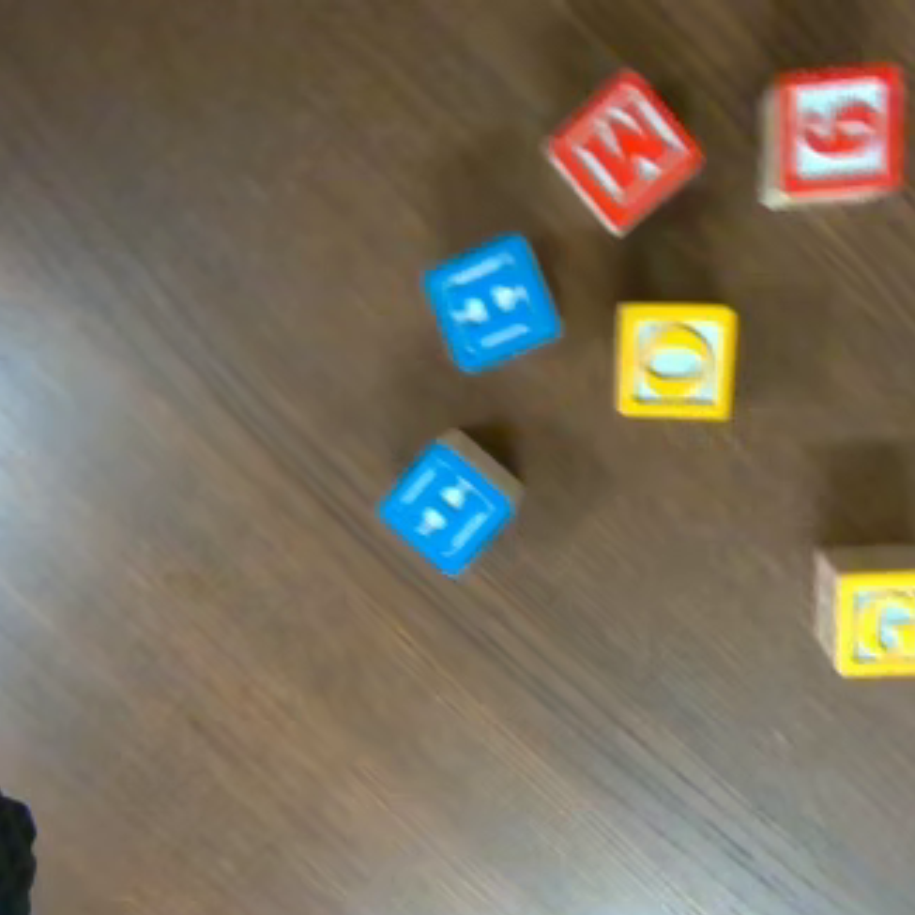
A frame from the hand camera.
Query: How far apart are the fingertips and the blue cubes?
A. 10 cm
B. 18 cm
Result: B
